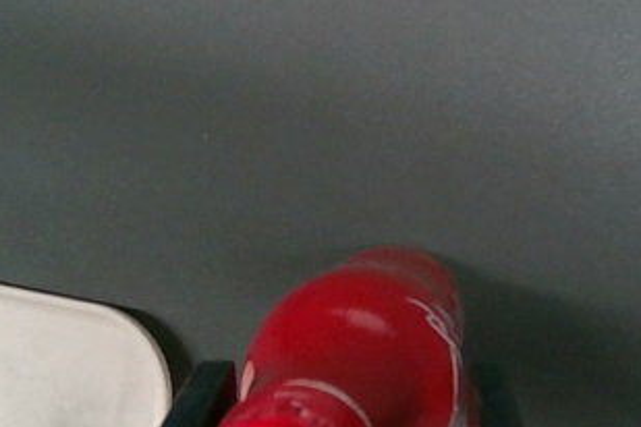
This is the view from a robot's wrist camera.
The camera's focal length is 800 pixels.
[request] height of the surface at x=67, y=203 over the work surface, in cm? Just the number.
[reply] 0.0
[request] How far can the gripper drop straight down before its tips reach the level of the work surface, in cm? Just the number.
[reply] 14.2
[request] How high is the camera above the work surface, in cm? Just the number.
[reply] 29.9
